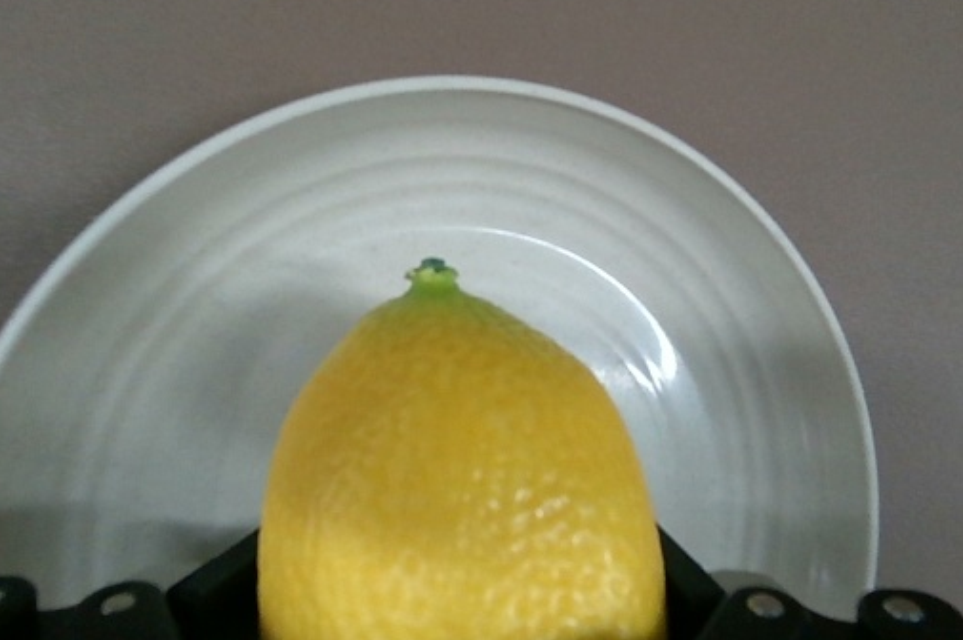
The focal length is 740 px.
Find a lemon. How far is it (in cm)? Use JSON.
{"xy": [460, 549], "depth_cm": 9.7}
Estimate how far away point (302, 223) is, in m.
0.154
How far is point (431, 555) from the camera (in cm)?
9.7
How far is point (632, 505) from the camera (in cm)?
11.3
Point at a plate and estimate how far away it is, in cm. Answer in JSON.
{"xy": [103, 460], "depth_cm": 14.2}
